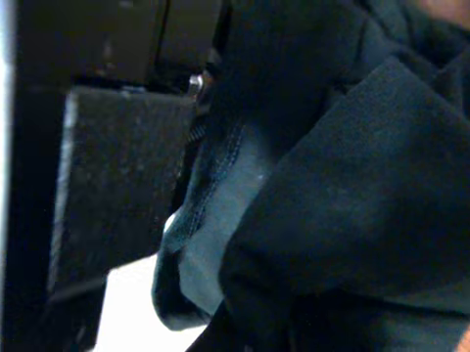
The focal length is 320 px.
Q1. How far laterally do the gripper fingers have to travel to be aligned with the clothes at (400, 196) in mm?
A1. 37 millimetres right

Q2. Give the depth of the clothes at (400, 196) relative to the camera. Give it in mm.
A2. 91 millimetres

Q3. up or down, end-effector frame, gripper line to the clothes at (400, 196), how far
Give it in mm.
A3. 28 millimetres up

